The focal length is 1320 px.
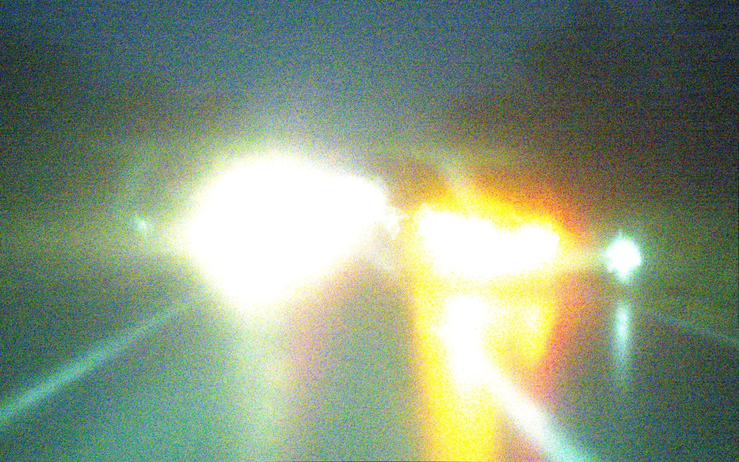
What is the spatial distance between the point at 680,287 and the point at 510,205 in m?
4.41

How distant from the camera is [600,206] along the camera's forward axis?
2697cm

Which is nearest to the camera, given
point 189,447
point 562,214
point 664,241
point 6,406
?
point 189,447

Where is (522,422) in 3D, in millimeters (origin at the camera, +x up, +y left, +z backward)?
(-1430, -1142, -9698)

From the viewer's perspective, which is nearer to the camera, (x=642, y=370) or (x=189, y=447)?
(x=189, y=447)

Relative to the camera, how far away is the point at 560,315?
81.1ft

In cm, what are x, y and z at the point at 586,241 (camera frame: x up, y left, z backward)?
(-28, -412, -2477)

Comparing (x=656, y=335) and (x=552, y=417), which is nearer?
(x=552, y=417)

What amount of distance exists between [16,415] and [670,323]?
1915 cm

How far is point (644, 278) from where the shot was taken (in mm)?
26818

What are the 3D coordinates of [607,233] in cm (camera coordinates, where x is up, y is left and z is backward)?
(-14, -493, -2695)

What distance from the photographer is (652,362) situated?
26.8 meters

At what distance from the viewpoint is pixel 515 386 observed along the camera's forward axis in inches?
443

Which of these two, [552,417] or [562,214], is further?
[562,214]

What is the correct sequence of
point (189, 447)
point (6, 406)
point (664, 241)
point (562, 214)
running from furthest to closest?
point (664, 241) → point (562, 214) → point (6, 406) → point (189, 447)

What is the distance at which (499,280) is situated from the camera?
24.8 m

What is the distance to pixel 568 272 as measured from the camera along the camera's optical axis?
2492 centimetres

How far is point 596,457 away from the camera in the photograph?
7.84 metres

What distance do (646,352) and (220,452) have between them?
19.7m

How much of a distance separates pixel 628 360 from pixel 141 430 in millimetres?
19157

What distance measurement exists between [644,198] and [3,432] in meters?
19.6

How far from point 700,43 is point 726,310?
18.7m

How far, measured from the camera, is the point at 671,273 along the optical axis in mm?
26709
